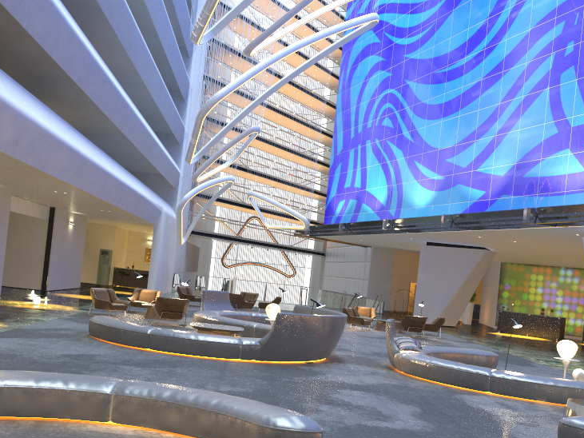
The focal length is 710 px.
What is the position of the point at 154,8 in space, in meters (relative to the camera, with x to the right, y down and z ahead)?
(-5.34, -8.14, 27.80)

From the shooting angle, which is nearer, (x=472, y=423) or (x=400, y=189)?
(x=472, y=423)

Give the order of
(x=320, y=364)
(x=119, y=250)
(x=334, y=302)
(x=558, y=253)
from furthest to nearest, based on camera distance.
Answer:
1. (x=334, y=302)
2. (x=119, y=250)
3. (x=558, y=253)
4. (x=320, y=364)

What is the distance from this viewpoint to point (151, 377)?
1010 cm

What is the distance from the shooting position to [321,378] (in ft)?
39.4

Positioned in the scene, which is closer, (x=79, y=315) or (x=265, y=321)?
(x=79, y=315)

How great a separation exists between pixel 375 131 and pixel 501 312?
11.6m

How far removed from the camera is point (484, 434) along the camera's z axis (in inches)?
344

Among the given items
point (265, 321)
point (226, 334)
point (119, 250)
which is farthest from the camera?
point (119, 250)

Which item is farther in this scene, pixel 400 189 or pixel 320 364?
pixel 400 189

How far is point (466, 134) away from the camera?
3078 centimetres

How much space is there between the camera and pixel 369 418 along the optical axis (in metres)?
8.90

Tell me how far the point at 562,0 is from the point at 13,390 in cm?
2497

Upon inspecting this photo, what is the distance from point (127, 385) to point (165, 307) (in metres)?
11.7

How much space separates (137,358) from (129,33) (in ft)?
47.2

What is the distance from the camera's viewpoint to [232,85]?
26.4 m

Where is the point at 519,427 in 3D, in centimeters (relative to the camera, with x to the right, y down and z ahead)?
(305, 279, 950)

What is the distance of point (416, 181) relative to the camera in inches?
1345

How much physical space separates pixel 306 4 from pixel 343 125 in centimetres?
1952

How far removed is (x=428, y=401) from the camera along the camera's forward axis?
426 inches

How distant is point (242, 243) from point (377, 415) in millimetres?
43116

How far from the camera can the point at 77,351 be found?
470 inches

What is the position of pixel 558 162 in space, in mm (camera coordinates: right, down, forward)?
(9182, -1921, 25185)
